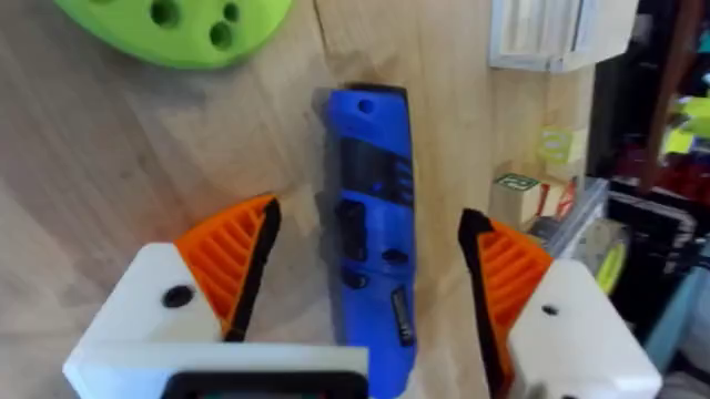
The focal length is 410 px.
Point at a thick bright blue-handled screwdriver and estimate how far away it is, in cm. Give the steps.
Position in the image: (372, 226)
Endpoints: (336, 244), (414, 240)
Size in pixels = √((414 − 336)² + (244 − 240)²) = 78 px
Actual size ≈ 4.2 cm
Depth = focal length × actual size ÷ size in pixels = 410 × 4.2 ÷ 78 = 22.1 cm
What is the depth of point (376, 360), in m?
0.237
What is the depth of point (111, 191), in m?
0.153
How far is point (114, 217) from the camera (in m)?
0.157
